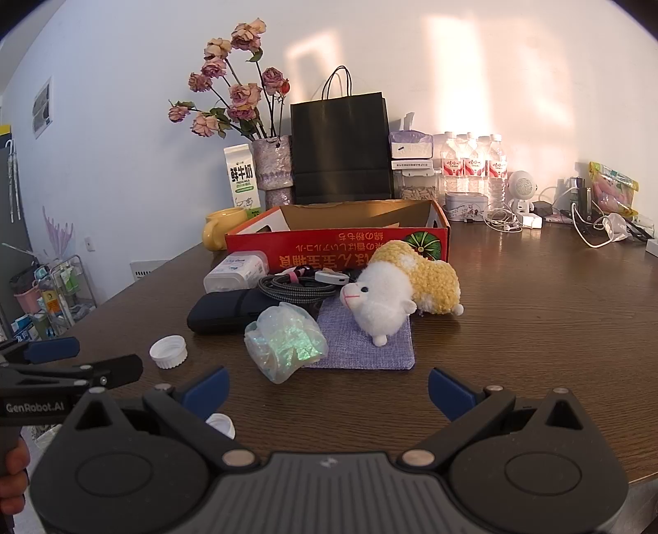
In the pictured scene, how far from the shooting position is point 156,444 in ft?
0.178

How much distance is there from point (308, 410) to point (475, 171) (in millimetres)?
734

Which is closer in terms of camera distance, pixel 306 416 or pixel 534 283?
pixel 306 416

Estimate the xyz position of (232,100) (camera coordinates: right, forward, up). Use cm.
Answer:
(-23.7, 60.9, 47.8)

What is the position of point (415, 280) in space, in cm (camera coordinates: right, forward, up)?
(8.2, 28.7, 1.5)

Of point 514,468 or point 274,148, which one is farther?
point 274,148

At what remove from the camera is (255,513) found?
40 millimetres

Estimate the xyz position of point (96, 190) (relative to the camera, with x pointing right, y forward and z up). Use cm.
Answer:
(-116.1, 112.5, 52.8)

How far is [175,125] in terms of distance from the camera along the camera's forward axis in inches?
34.94

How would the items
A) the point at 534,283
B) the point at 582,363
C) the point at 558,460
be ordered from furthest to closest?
the point at 534,283, the point at 582,363, the point at 558,460

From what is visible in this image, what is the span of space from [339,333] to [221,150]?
0.883m

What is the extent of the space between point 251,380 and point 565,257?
54.5cm

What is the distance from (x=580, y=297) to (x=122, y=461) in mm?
460

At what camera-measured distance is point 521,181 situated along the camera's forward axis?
2.116 ft

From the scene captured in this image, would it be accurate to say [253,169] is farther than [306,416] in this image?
Yes

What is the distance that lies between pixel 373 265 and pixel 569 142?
81.3cm

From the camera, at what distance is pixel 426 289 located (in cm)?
29.1

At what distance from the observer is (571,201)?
63.1 cm

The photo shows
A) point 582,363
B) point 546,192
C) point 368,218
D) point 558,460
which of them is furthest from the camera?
point 546,192

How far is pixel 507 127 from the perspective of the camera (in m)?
0.636

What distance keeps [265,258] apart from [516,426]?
403 mm

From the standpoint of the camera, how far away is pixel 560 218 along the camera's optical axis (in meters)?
0.640

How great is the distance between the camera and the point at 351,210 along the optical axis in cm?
60.2
